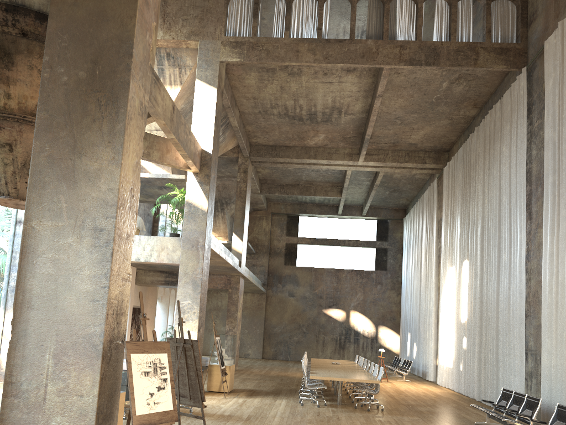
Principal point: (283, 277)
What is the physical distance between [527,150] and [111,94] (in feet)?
34.3

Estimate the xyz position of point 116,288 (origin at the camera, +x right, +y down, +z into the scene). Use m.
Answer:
(-1.93, 0.11, 5.62)

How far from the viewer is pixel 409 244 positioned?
26.2 metres

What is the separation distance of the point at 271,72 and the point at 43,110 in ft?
32.8

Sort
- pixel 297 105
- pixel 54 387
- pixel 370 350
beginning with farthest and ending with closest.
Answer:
pixel 370 350, pixel 297 105, pixel 54 387

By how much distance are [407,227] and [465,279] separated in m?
11.6

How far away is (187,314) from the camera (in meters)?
12.3

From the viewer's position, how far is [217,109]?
13009 mm

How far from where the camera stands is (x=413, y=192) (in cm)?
2554

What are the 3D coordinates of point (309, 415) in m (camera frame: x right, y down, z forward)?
(0.56, 2.92, 10.35)

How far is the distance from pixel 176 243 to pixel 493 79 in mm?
10242

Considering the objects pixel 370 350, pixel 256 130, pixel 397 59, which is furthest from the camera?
pixel 370 350

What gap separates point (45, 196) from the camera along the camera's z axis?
5595 millimetres

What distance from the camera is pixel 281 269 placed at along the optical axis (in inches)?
1150

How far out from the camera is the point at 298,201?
2876 cm

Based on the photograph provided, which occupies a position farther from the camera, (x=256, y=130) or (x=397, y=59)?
(x=256, y=130)

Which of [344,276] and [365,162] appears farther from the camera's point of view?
[344,276]

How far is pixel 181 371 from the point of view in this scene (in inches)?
297

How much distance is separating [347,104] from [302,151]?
4.18 m

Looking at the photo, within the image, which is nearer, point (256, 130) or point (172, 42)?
point (172, 42)

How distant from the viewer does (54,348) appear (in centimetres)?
539

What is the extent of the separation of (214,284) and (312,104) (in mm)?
7933

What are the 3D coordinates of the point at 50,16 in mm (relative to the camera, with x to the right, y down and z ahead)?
(-2802, -3147, 5842)
